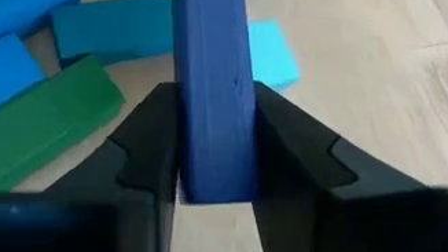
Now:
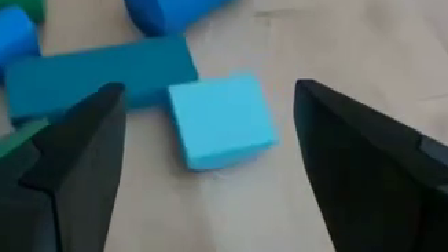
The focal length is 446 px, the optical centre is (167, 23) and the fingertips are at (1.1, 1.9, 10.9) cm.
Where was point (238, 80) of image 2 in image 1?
[265, 25]
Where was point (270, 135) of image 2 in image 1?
[294, 73]
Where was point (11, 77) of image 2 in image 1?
[59, 22]
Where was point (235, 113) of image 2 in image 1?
[266, 53]
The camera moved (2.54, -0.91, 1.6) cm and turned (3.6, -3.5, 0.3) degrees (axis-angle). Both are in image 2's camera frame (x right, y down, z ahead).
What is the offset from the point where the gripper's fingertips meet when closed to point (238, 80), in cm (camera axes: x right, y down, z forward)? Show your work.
In image 1: (265, 25)
Lens distortion: small
With the camera's turn undone = (265, 25) rotated by (-3.6, 3.5, -0.3) degrees = (294, 53)
Shift in x = 294 - 238 = 56 px
Pixels from centre = 294 - 167 = 127 px
Depth = (focal length · move right - pixels from centre · move ahead) / shift = (446 · 2.54 - 127 · 1.6) / 56 = (1132.84 - 203.2) / 56 = 929.64 / 56 = 16.6 cm
Right of the camera = (x - centre x) · depth / focal length = (238 - 167) · 16.6 / 446 = 2.6 cm
Down from the camera = (y - centre y) · depth / focal length = (80 - 23) · 16.6 / 446 = 2.1 cm
From the fingertips = (right, down, depth) - fingertips = (2.6, 2.1, 16.6) - (1.1, 1.9, 10.9) = (1.5, 0.2, 5.7) cm
Between the fingers? no
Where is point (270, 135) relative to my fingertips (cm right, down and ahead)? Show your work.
In image 1: (294, 73)
Lens distortion: small
With the camera's turn undone = (294, 73) rotated by (-3.6, 3.5, -0.3) degrees = (326, 102)
Shift in x = 326 - 270 = 56 px
Pixels from centre = 326 - 167 = 159 px
Depth = (focal length · move right - pixels from centre · move ahead) / shift = (446 · 2.54 - 159 · 1.6) / 56 = (1132.84 - 254.4) / 56 = 878.44 / 56 = 15.7 cm
Right of the camera = (x - centre x) · depth / focal length = (270 - 167) · 15.7 / 446 = 3.6 cm
Down from the camera = (y - centre y) · depth / focal length = (135 - 23) · 15.7 / 446 = 3.9 cm
From the fingertips = (right, down, depth) - fingertips = (3.6, 3.9, 15.7) - (1.1, 1.9, 10.9) = (2.5, 2.0, 4.8) cm
Between the fingers? no
